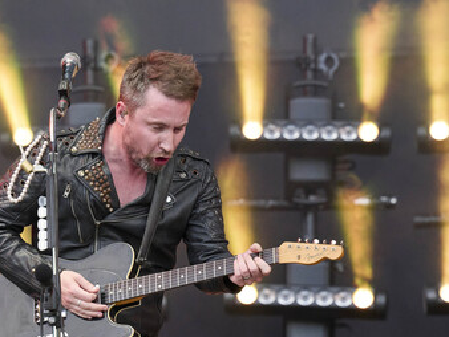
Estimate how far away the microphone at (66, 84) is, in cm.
622.0
